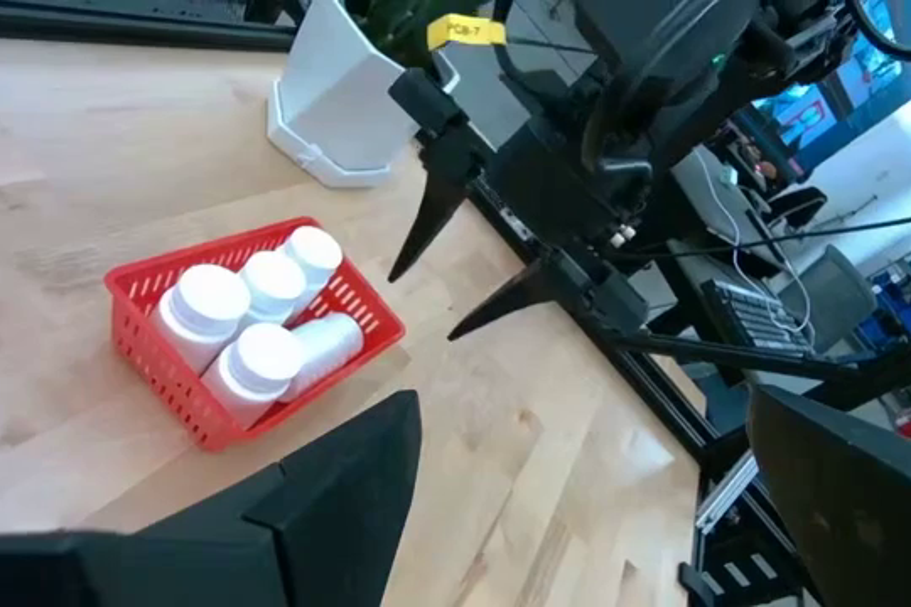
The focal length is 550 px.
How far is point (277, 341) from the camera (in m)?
0.31
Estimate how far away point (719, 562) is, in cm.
79.3
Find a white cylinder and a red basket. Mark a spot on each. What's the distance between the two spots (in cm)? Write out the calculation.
White cylinder: at (201, 306), depth ≈ 28.6 cm
Red basket: at (139, 280), depth ≈ 29.1 cm
Offset in the image plane ≈ 3.9 cm
Depth offset = 29.1 − 28.6 = 0.5 cm
Total distance = √(offset in the image plane² + depth offset²) = √(3.9² + 0.5²) = 3.9 cm
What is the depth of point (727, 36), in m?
0.20
